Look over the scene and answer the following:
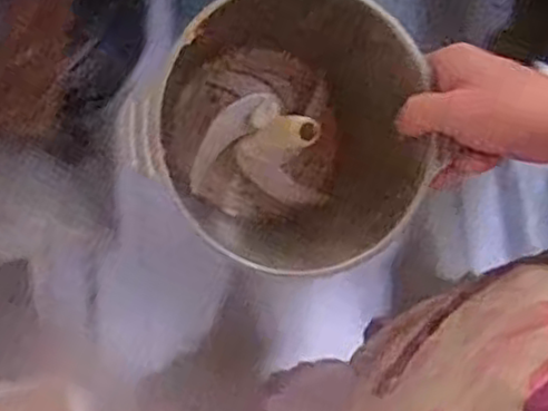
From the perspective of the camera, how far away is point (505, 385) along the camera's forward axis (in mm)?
357

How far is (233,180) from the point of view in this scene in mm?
614

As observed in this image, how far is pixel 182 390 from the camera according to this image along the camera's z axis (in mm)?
1360

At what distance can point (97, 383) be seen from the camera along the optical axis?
4.230 feet

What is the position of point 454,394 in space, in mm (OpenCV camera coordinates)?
(88, 91, 393)

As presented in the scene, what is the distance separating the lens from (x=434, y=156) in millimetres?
520

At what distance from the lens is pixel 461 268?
145.3 cm

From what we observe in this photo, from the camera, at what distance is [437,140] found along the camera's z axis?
1.662ft

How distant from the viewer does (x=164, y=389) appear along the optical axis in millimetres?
1345

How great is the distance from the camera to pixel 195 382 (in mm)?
1370
